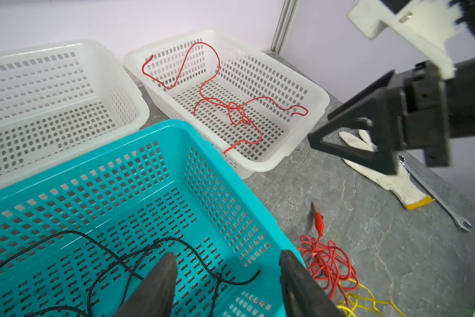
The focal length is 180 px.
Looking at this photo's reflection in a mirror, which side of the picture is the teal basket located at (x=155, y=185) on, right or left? Right.
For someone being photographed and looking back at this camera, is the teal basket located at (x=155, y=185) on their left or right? Right.
